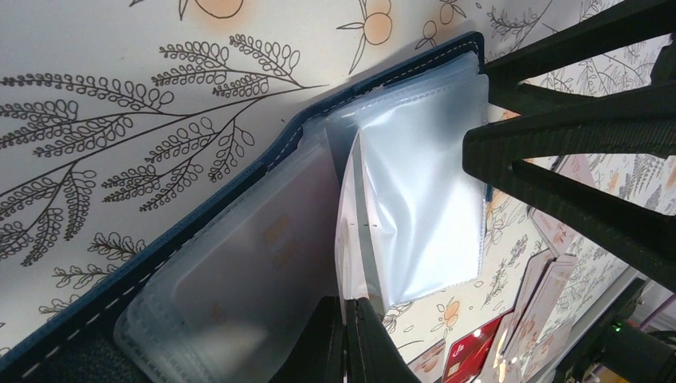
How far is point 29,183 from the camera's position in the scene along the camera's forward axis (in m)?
0.071

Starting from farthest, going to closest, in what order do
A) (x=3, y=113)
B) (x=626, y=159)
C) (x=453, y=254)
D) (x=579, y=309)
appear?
(x=579, y=309) → (x=626, y=159) → (x=453, y=254) → (x=3, y=113)

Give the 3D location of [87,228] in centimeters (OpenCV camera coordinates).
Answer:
(-5.9, 0.9, 8.0)

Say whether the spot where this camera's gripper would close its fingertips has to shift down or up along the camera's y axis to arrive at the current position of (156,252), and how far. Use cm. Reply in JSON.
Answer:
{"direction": "up", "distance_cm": 1.8}

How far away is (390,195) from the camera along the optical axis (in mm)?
124

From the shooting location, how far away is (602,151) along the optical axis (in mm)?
85

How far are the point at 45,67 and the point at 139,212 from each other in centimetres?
3.6

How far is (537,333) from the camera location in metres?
0.299

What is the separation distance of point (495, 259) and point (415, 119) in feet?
0.440

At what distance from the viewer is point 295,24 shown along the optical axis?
3.54 inches

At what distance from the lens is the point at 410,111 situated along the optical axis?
0.112 metres

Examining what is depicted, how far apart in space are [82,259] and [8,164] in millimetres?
26

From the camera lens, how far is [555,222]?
228 millimetres

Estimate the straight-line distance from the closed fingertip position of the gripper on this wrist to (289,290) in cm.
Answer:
2.1

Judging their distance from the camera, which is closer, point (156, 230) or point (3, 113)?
point (3, 113)

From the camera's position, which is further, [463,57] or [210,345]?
[463,57]

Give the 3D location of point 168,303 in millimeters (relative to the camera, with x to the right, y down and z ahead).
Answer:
(-40, 26, 80)

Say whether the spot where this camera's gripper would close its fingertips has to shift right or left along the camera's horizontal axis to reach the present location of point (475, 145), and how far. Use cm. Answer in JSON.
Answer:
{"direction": "right", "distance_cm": 4.1}

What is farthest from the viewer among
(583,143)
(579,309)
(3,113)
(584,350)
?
(584,350)

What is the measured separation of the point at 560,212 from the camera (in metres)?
0.105

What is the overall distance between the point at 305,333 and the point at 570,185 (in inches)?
3.59

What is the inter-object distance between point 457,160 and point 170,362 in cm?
11.2

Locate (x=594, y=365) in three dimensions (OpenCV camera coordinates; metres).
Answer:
(0.327, 0.225, 0.438)

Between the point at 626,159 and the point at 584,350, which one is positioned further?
the point at 584,350

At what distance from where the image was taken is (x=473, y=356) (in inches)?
9.62

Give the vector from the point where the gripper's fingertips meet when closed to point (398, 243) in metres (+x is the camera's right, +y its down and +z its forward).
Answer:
(0.022, -0.014, 0.041)
